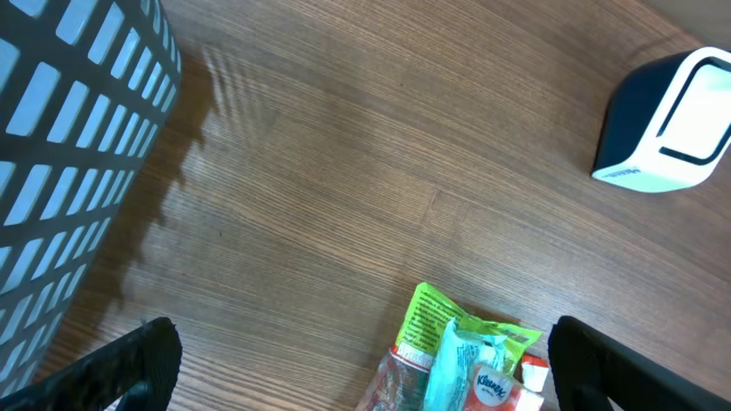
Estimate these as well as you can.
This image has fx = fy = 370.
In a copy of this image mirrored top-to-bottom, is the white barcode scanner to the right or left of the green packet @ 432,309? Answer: right
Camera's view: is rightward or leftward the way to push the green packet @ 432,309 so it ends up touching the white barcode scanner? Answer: rightward
